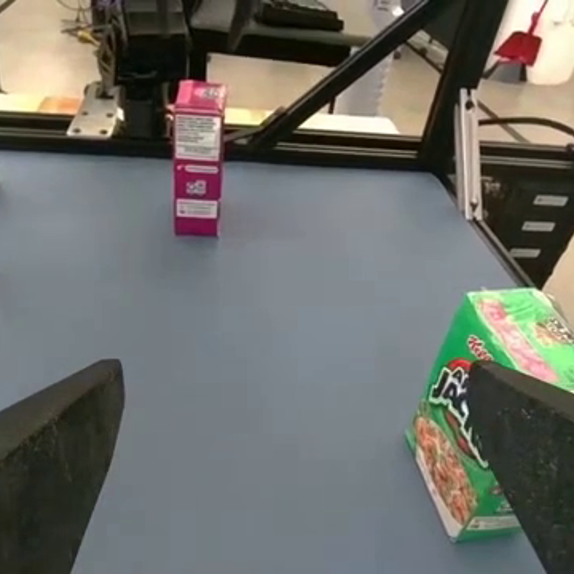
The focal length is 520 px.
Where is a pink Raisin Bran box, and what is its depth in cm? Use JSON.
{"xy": [200, 109], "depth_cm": 41.6}
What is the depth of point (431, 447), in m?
0.30
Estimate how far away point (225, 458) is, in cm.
31.2
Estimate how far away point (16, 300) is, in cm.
39.9
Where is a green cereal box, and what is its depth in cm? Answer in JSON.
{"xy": [511, 332], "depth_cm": 23.5}
